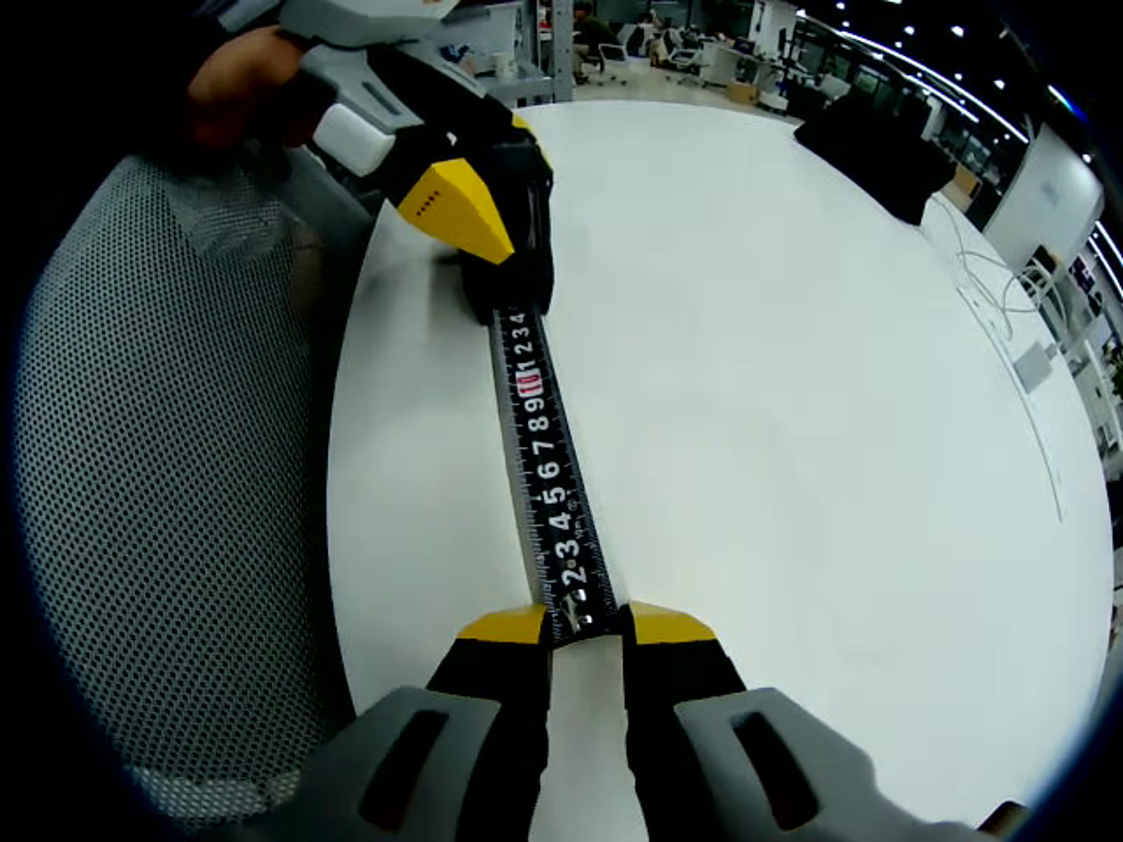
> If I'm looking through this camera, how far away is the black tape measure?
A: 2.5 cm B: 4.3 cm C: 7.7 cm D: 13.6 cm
D
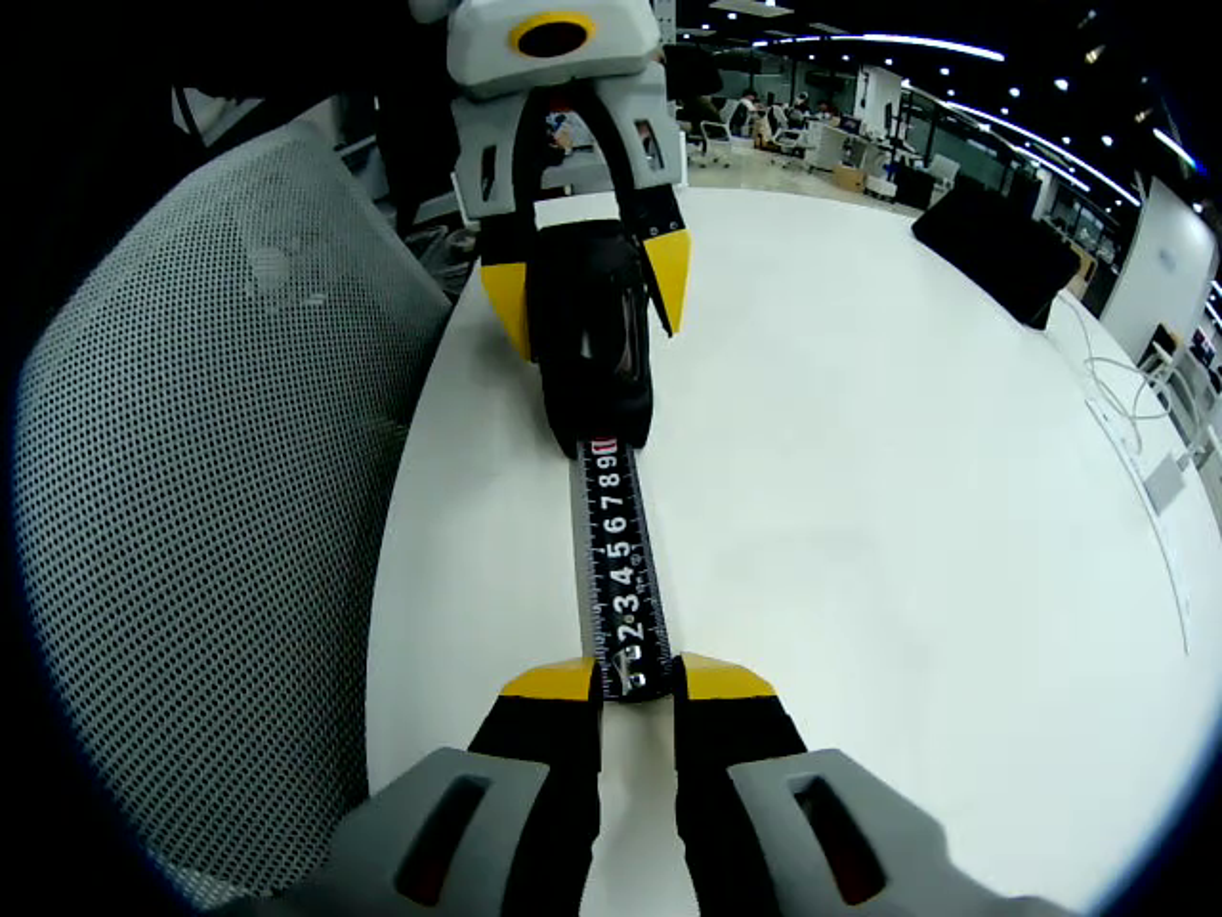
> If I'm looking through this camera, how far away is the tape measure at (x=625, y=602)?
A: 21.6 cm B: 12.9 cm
B
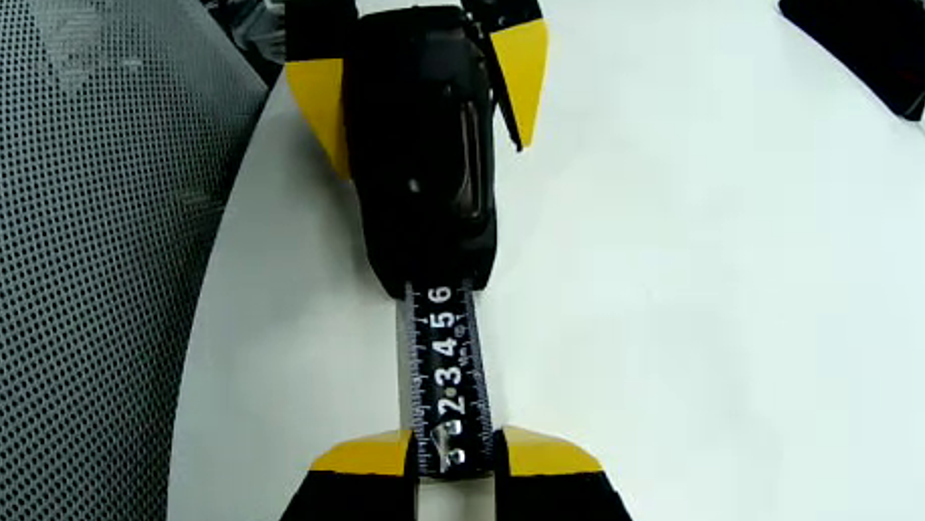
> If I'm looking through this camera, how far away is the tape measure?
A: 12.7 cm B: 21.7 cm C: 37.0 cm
A
